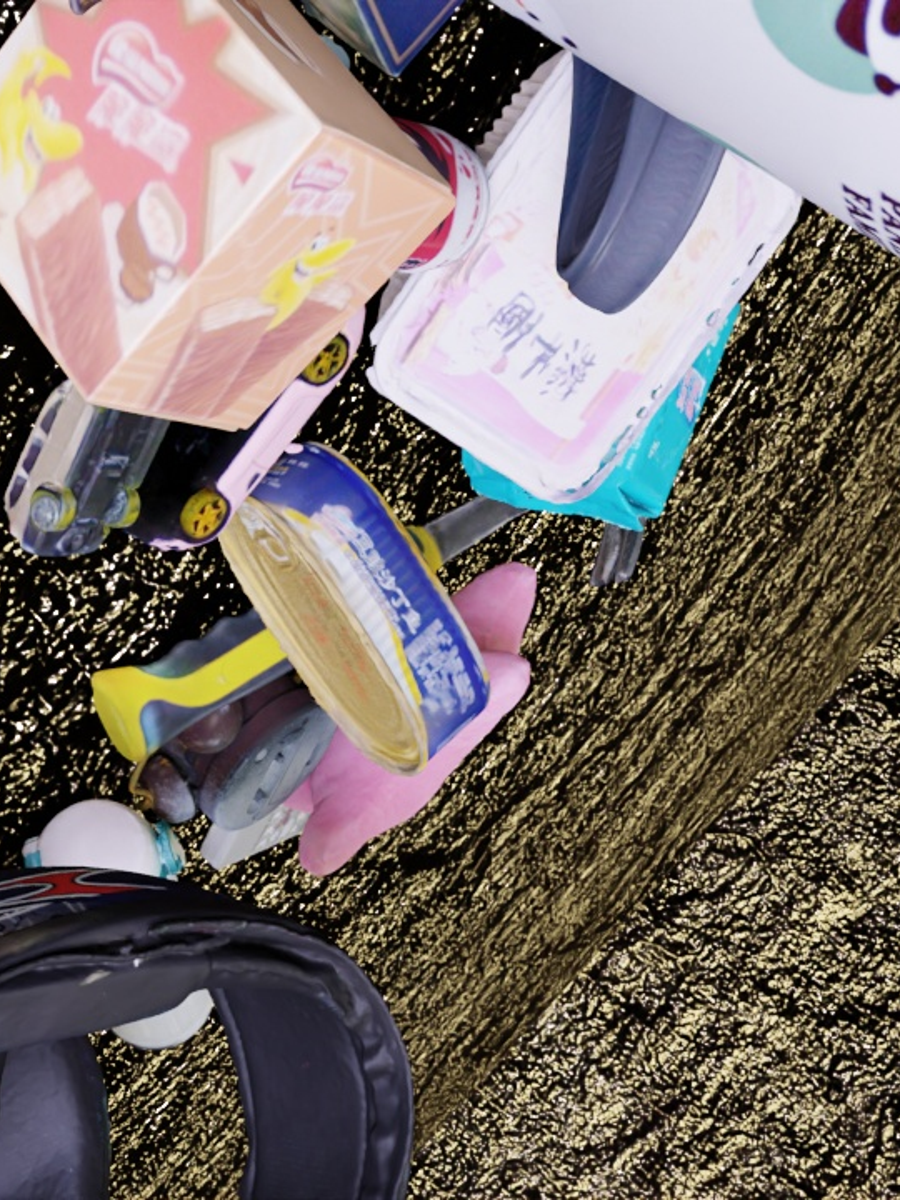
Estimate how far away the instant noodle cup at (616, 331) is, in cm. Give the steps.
Opposite edges: (682, 122), (464, 452)
Physical size ~ 16.4 cm
Size in pixels = sqrt((682 - 464)**2 + (452 - 122)**2) = 396 px
Focal length ~ 1530 px
Distance = focal length * physical size / size in pixels = 1530 * 16.4 / 396 = 63.4 cm
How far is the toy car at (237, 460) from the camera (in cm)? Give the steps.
Opposite edges: (361, 310), (167, 550)
Physical size ~ 11.3 cm
Size in pixels = sqrt((361 - 167)**2 + (550 - 310)**2) = 309 px
Distance = focal length * physical size / size in pixels = 1530 * 11.3 / 309 = 56.0 cm
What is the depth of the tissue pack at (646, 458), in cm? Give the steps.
Opposite edges: (461, 463), (739, 314)
Physical size ~ 14.7 cm
Size in pixels = sqrt((739 - 461)**2 + (463 - 314)**2) = 315 px
Distance = focal length * physical size / size in pixels = 1530 * 14.7 / 315 = 71.4 cm
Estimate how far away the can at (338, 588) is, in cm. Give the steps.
Opposite edges: (267, 474), (450, 740)
Physical size ~ 14.0 cm
Size in pixels = sqrt((450 - 267)**2 + (740 - 474)**2) = 323 px
Distance = focal length * physical size / size in pixels = 1530 * 14.0 / 323 = 66.3 cm
